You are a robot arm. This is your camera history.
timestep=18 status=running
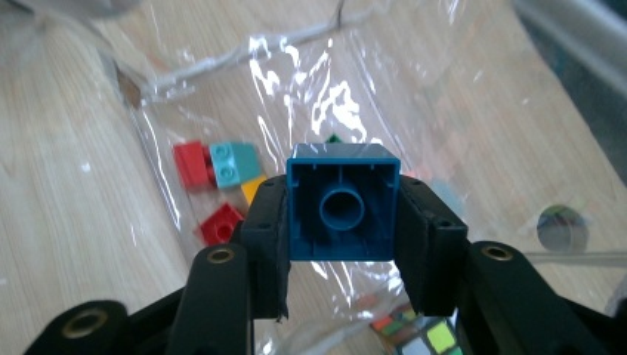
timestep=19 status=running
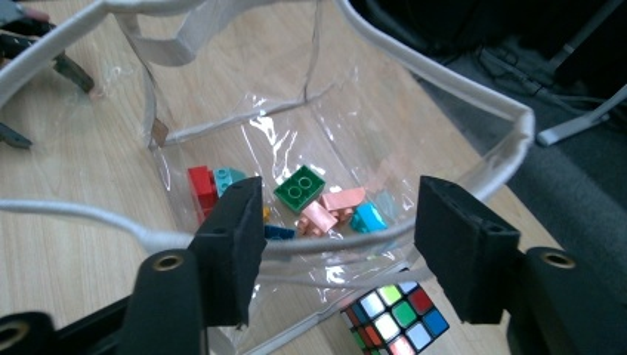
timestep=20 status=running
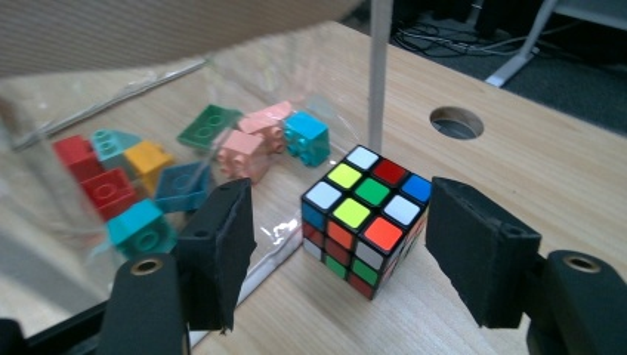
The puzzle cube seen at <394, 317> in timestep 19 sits 24.9 cm from the camera.
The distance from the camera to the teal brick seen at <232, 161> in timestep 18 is 22.9 cm.
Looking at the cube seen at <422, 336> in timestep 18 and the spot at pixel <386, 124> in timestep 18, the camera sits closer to the cube seen at <422, 336> in timestep 18.
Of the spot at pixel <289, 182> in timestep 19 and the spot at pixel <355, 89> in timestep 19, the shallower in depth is the spot at pixel <289, 182> in timestep 19.
